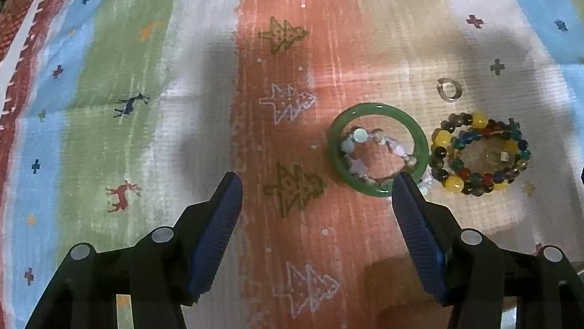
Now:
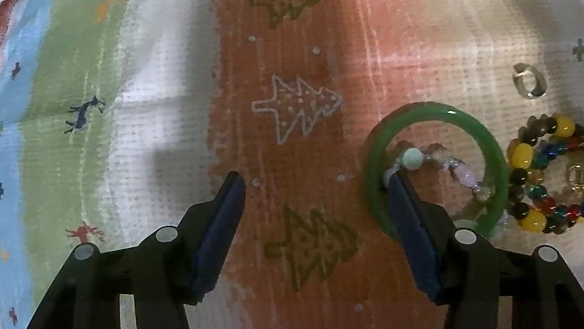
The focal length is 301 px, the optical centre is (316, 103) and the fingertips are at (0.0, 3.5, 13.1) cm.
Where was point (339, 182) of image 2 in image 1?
[313, 149]
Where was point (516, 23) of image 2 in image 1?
[441, 50]
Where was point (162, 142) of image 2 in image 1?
[197, 122]
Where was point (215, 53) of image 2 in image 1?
[235, 67]
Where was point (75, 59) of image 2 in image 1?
[122, 66]
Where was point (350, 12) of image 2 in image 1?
[323, 46]
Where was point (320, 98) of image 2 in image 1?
[302, 98]
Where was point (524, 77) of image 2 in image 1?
[445, 87]
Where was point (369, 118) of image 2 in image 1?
[333, 111]
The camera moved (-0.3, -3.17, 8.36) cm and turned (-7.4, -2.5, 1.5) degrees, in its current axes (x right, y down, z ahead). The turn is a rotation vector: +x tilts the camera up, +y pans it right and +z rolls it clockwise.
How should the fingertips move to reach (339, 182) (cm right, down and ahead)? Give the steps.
Match in image 1: (313, 149)
Lens distortion: small
Without the rotation = (313, 149) rotated by (7.4, 2.5, -1.5) degrees = (327, 110)
Shift in y = 110 - 182 = -72 px
Pixels from centre = 110 - 103 = 7 px
Depth = (focal length * move down - pixels from centre * move ahead) / shift = (301 * (-3.17) - 7 * 8.36) / (-72) = (-954.17 - 58.52) / (-72) = -1012.69 / (-72) = 14.1 cm
Right of the camera = (x - centre x) * depth / focal length = (339 - 316) * 14.1 / 301 = 1.1 cm
Down from the camera = (y - centre y) * depth / focal length = (182 - 103) * 14.1 / 301 = 3.7 cm
Offset = (right, down, depth) - fingertips = (1.1, 3.7, 14.1) - (0.0, 3.5, 13.1) = (1.1, 0.2, 1.0) cm
If I closed now, would that point be between the fingertips? maybe
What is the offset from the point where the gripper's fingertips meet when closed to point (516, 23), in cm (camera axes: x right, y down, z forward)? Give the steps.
Match in image 1: (441, 50)
Lens distortion: too large to triangulate
Depth by eye ≈ 15.4 cm
Right of the camera ≈ 12.6 cm
Down from the camera ≈ -5.0 cm
Offset = (right, down, depth) - fingertips = (12.6, -5.0, 15.4) - (0.0, 3.5, 13.1) = (12.6, -8.5, 2.3) cm
If I closed now, would that point be between the fingertips? no
